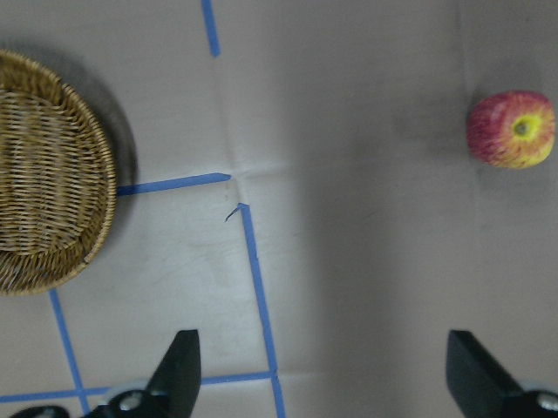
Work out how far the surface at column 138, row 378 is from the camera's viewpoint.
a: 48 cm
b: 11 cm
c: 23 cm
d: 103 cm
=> a: 48 cm
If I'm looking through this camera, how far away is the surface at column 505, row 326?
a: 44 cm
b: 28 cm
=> a: 44 cm
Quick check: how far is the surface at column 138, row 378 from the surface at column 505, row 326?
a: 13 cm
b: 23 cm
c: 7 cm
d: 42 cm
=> d: 42 cm
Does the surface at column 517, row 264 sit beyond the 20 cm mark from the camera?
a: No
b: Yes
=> b: Yes
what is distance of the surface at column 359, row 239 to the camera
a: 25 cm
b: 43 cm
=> b: 43 cm
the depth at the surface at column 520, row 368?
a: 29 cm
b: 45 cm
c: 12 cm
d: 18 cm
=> b: 45 cm
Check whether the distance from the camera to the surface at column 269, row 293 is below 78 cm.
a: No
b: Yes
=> b: Yes
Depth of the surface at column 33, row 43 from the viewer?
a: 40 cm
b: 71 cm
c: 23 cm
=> a: 40 cm
